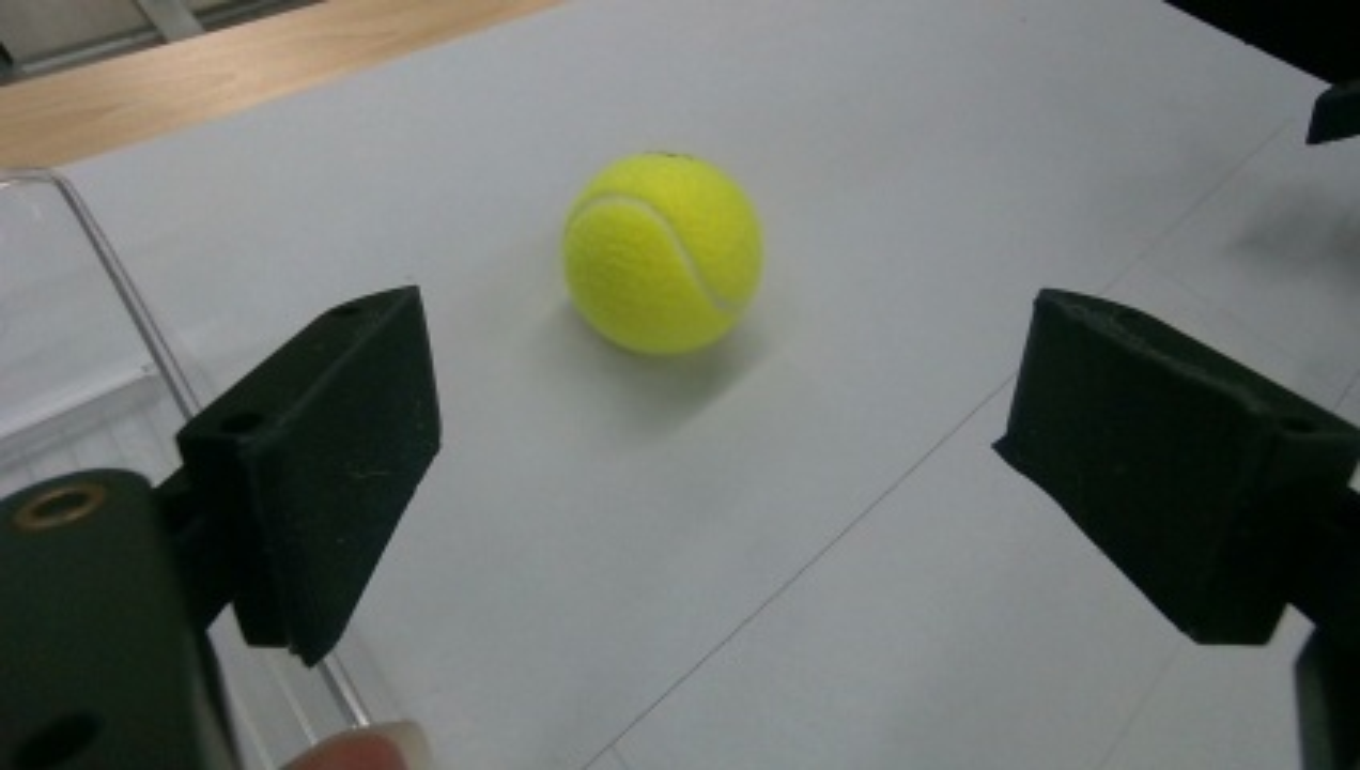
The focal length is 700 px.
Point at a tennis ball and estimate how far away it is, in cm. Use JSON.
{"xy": [662, 229], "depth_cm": 20.5}
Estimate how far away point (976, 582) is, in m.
0.216
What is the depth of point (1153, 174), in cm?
35.2
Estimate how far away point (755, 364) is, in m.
0.251
